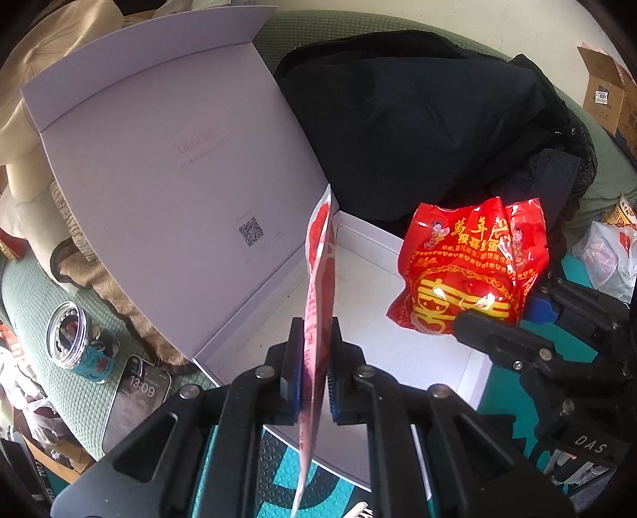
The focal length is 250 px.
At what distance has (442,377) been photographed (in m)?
0.210

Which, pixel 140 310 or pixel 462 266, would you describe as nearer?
pixel 462 266

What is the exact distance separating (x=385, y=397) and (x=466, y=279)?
7.2cm

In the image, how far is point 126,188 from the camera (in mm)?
131

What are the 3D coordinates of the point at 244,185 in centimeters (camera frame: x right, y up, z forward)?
(-6.0, 6.1, 19.8)

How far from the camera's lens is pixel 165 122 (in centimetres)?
14.5

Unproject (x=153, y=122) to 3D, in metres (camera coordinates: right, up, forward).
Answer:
(-0.125, 0.103, 0.138)

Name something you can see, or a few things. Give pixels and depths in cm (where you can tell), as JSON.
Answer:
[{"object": "crinkly red snack bag", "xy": [473, 271], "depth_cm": 10.2}, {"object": "flat red-and-white packet", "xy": [319, 286], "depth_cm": 9.7}, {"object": "dark jacket", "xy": [418, 120], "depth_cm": 18.5}, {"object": "open white box", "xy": [418, 359], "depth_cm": 22.5}, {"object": "phone", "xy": [135, 402], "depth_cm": 17.8}, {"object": "cardboard box", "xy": [609, 92]}]

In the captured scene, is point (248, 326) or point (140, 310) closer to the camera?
point (140, 310)

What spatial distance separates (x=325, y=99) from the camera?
0.661 feet

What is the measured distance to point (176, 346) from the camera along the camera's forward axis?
16.1 centimetres

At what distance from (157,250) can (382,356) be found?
0.226 meters

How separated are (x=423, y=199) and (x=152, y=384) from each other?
0.347 m

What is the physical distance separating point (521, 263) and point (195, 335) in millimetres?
222

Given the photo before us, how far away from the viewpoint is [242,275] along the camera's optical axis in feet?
0.661

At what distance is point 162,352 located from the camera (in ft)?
0.715

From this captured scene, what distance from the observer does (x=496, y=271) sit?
0.307 ft

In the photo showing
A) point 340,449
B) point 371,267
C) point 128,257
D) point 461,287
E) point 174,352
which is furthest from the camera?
point 371,267
